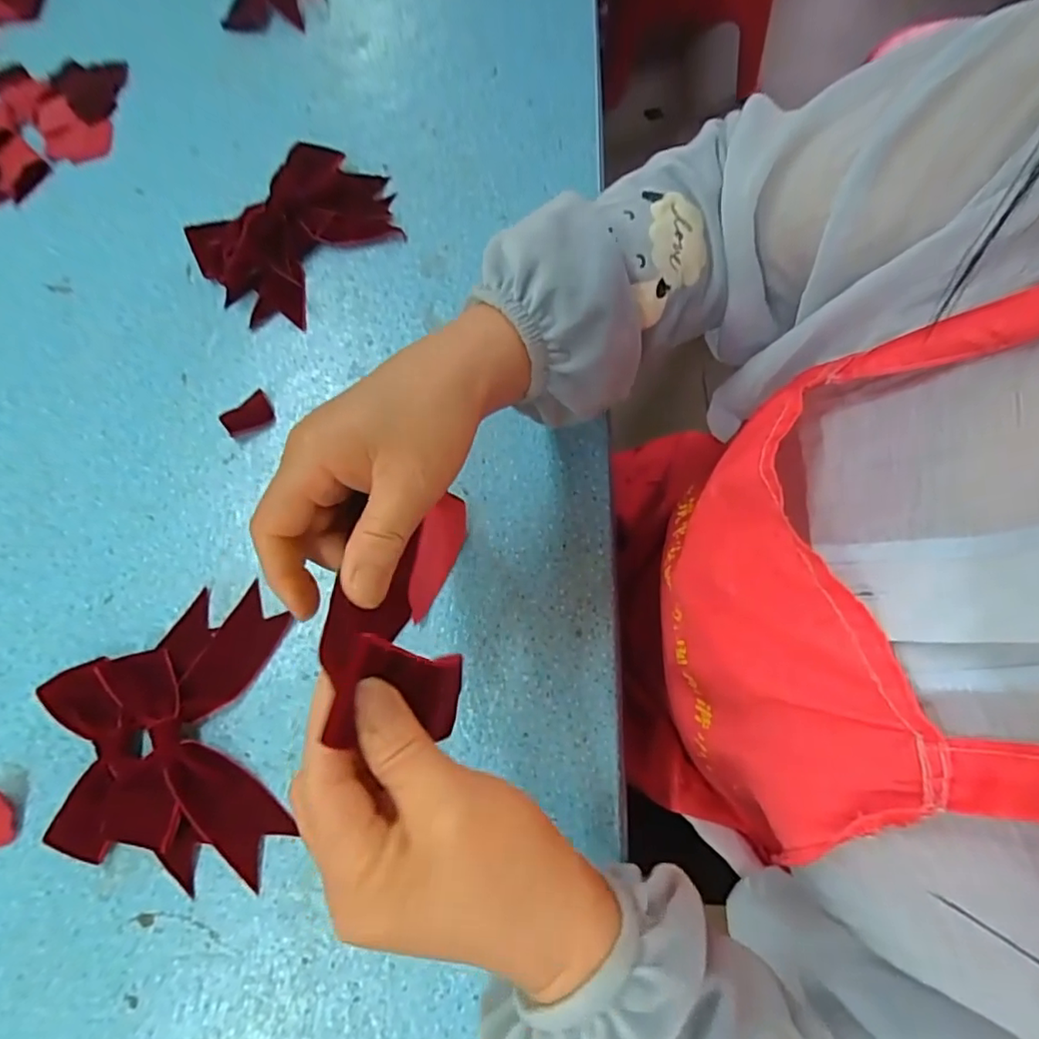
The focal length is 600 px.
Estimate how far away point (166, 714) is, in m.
0.340
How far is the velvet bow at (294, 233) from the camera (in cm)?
44.4
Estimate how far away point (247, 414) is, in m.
0.416
